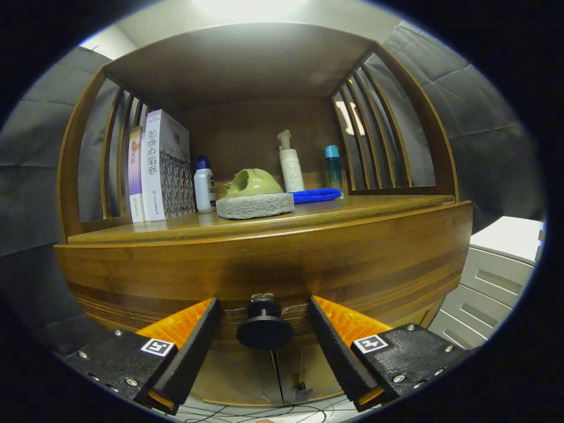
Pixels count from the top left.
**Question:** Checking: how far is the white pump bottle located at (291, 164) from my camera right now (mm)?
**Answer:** 426mm.

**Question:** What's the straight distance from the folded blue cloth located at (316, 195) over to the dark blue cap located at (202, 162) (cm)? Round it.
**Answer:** 24cm.

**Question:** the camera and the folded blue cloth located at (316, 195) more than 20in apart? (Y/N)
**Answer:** N.

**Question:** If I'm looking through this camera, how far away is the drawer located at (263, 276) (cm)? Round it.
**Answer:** 15cm.

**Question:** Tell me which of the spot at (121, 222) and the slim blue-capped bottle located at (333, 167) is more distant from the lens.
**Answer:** The slim blue-capped bottle located at (333, 167).

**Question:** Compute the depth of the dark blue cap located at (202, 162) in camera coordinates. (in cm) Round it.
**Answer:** 36cm.

